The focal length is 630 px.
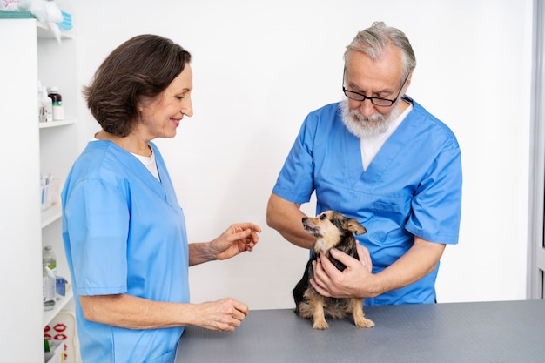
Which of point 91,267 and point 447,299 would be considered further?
point 447,299

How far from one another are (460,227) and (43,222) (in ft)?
7.15

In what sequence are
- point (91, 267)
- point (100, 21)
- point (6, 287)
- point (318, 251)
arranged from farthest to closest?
point (100, 21) → point (6, 287) → point (318, 251) → point (91, 267)

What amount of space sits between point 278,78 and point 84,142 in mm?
1060

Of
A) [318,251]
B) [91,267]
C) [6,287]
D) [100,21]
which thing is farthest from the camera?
[100,21]

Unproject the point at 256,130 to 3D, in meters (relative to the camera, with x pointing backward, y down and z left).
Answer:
(-3.32, -0.27, 0.09)

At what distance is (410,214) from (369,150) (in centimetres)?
26

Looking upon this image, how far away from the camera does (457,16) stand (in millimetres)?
3350

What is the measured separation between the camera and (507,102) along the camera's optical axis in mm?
3434

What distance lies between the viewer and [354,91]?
1.98m

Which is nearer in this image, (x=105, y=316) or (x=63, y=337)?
(x=105, y=316)

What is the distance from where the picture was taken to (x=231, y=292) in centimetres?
346

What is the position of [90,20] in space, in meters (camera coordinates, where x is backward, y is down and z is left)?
(-3.19, -0.82, 0.92)

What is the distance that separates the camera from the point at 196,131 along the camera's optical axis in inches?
130

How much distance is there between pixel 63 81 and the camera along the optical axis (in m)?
3.16

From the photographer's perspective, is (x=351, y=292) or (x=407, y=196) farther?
(x=407, y=196)

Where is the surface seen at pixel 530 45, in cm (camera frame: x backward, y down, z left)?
(-340, -74, -140)

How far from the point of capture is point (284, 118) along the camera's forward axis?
3.31 m

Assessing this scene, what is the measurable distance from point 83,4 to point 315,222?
2032 millimetres

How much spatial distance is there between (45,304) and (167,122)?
153 centimetres

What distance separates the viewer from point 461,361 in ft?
5.01

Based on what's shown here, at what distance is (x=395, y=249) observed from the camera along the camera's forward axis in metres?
2.03

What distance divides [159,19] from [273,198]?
4.64 ft
